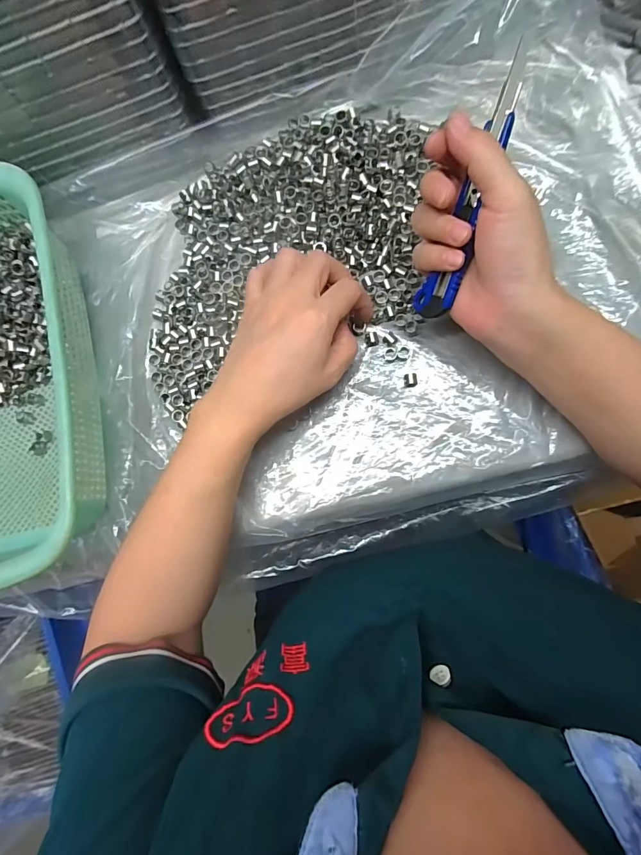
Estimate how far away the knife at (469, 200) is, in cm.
23.5
